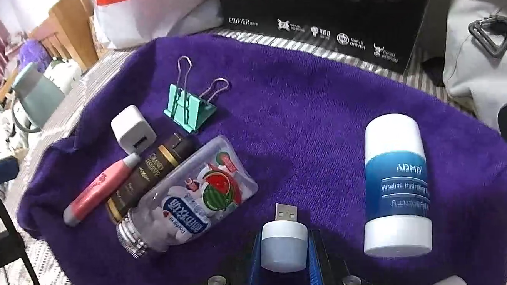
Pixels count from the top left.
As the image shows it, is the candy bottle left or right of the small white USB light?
left

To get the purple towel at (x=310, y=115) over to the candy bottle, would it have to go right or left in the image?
left

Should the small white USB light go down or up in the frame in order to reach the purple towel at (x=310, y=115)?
up

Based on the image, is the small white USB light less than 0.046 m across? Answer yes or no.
yes

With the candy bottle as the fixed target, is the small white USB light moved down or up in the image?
up

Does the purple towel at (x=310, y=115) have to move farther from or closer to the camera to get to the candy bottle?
closer

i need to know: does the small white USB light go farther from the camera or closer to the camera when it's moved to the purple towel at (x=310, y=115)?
farther

